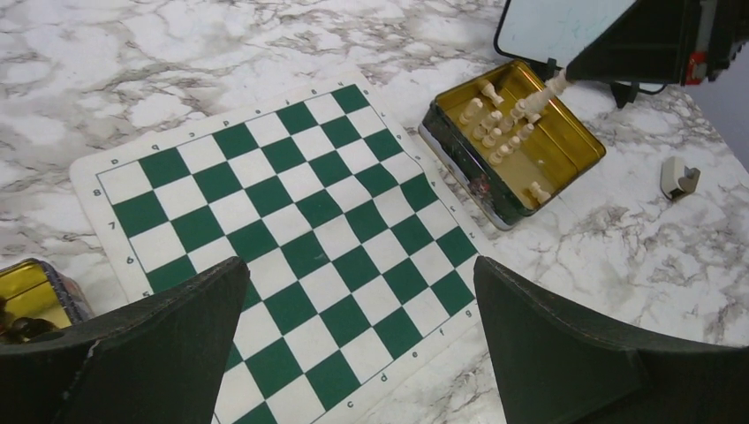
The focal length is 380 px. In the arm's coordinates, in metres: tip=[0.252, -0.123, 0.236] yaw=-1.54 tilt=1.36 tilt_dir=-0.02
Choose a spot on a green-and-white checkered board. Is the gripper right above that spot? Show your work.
Green-and-white checkered board: at (292, 185)
Where the gripper would land: (308, 351)
Error right in the image ≈ -0.030 m
Error up in the image ≈ 0.164 m
Image right, in the arm's axes = (cos(yaw), sin(yaw)) = (cos(-1.54), sin(-1.54)) = (0.031, -1.000)
Image up, in the arm's axes = (-sin(yaw), cos(yaw)) = (1.000, 0.031)
Move = error right × image right + error up × image up = -0.030 × (0.031, -1.000) + 0.164 × (1.000, 0.031) = (0.163, 0.035) m
Target = tip + move = (0.252, -0.123) + (0.163, 0.035) = (0.415, -0.088) m
Distance to move = √(0.163² + 0.035²) = 0.167 m
Lined up (within 0.02 m)? 0.167 ≥ 0.02, so no
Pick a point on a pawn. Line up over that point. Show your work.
Pawn: at (474, 106)
Where the gripper would land: (308, 351)
Error right in the image ≈ 0.176 m
Error up in the image ≈ 0.286 m
Image right, in the arm's axes = (cos(yaw), sin(yaw)) = (cos(-1.54), sin(-1.54)) = (0.031, -1.000)
Image up, in the arm's axes = (-sin(yaw), cos(yaw)) = (1.000, 0.031)
Move = error right × image right + error up × image up = 0.176 × (0.031, -1.000) + 0.286 × (1.000, 0.031) = (0.291, -0.167) m
Target = tip + move = (0.252, -0.123) + (0.291, -0.167) = (0.543, -0.290) m
Distance to move = √(0.291² + (-0.167)²) = 0.336 m
Already lined up (within 0.02 m)? 0.336 ≥ 0.02, so no
